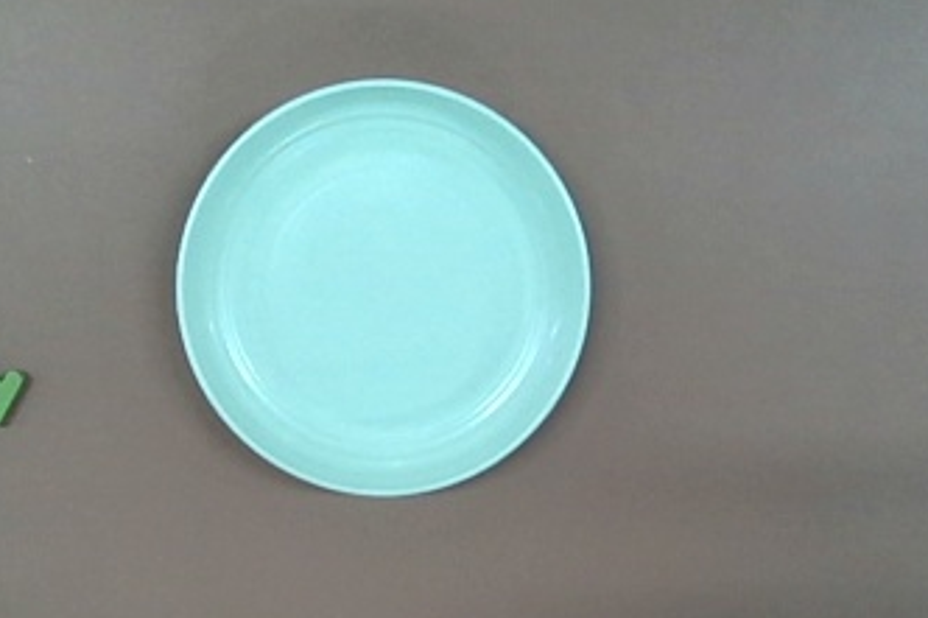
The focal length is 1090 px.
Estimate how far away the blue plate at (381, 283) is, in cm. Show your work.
True size ≈ 19.7 cm
Edge pixels: (382, 82), (382, 493)
Apparent size = 493 − 82 = 411 px
Depth = focal length × true size / apparent size = 1090 × 19.7 / 411 = 52.2 cm
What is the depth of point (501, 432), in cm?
54.5
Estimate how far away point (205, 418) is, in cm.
55.8
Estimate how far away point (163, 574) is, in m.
0.578
